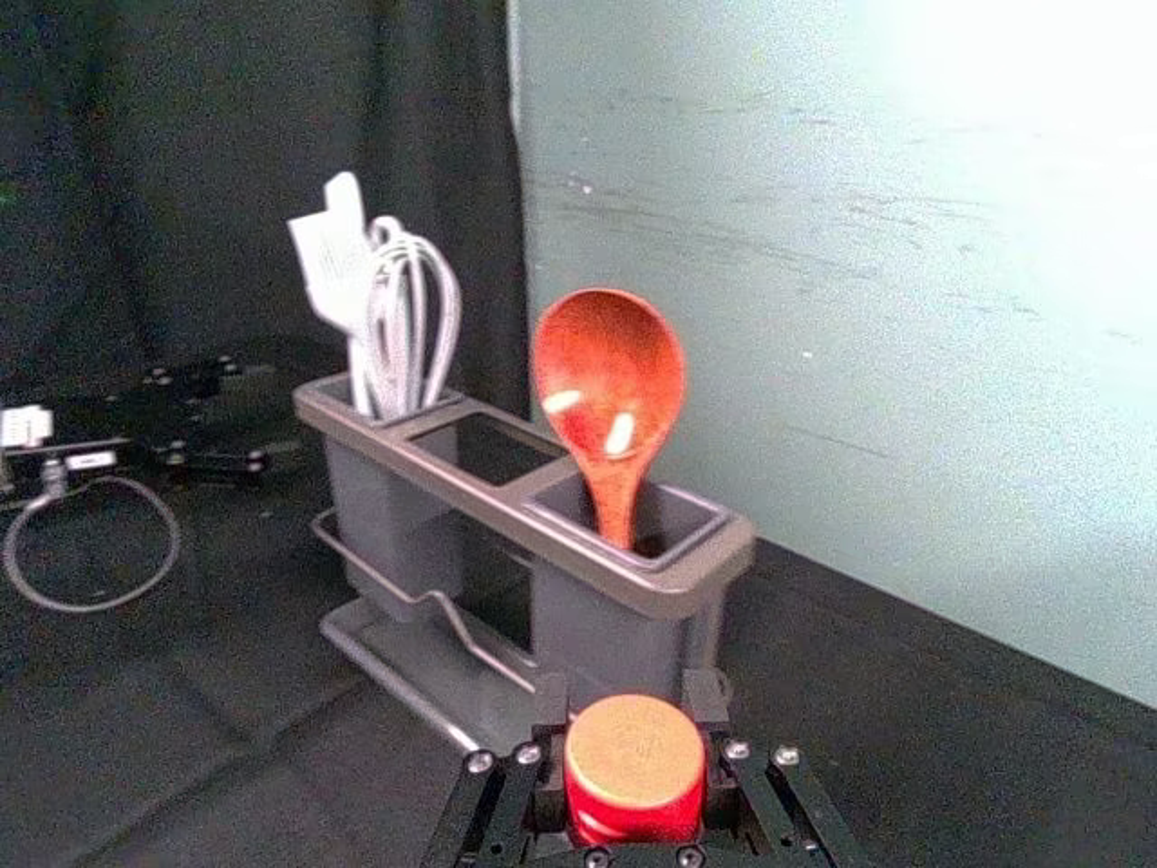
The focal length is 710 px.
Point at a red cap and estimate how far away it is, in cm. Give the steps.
Location: (637, 767)
Endpoints: (564, 769), (707, 769)
Apparent span = 707 - 564 = 143 px
Physical span: about 2.6 cm
Distance from the camera = focal length * physical span / apparent span = 710 * 2.6 / 143 = 12.9 cm
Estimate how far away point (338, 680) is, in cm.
40.1
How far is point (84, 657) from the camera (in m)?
0.413
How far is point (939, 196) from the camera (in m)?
0.647
